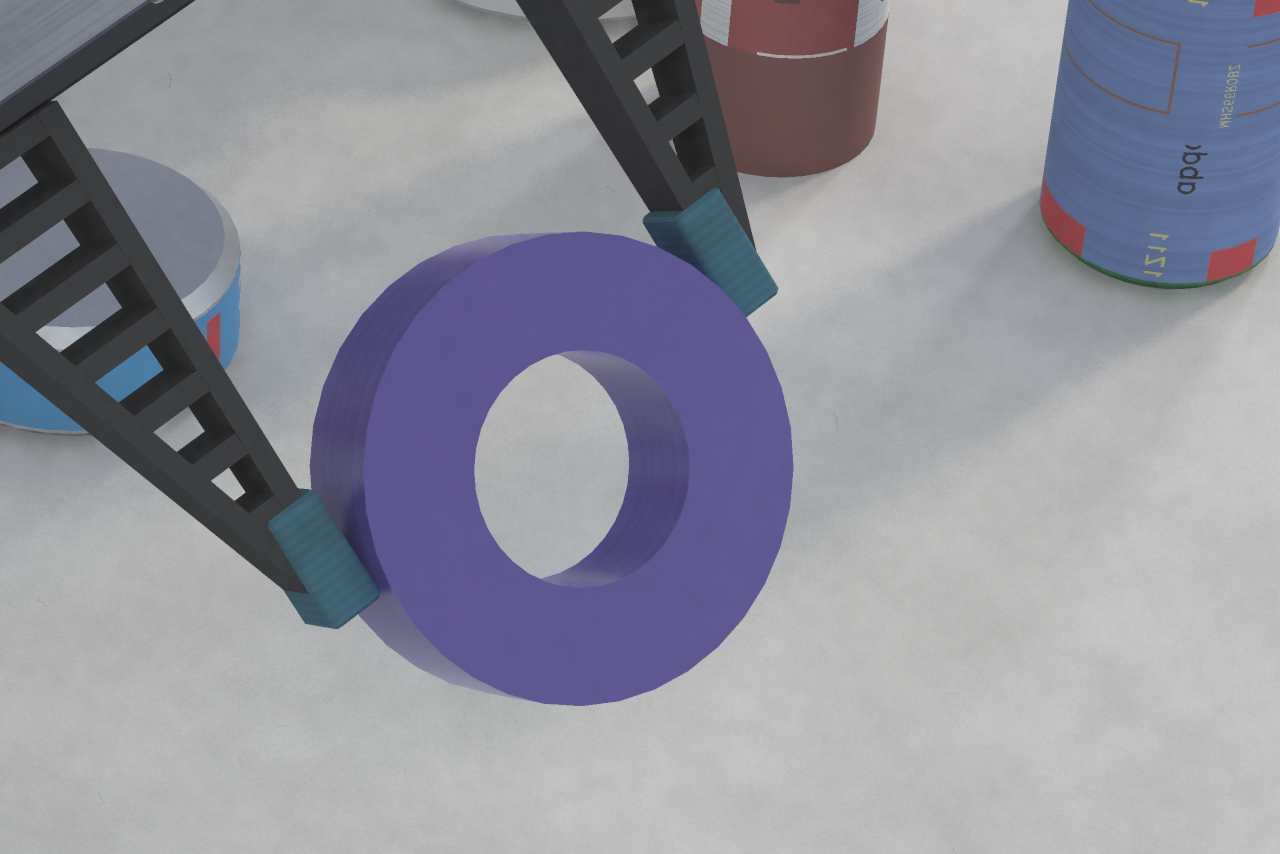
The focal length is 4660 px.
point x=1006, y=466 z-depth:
1.20 metres
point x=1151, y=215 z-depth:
1.25 metres
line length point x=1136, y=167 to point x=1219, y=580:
0.13 metres
